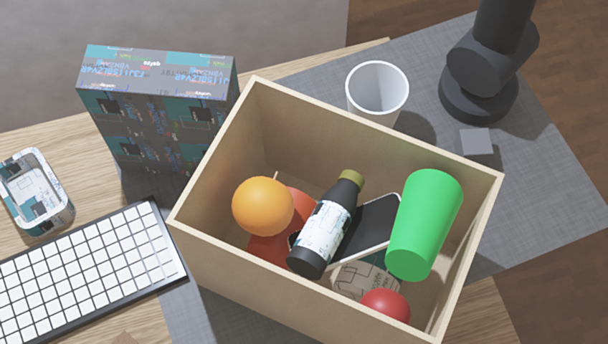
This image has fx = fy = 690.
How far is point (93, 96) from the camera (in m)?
0.800
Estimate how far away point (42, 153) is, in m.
0.994
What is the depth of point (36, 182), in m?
0.970
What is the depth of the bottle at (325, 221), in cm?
76.3
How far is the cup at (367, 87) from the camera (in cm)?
95.0
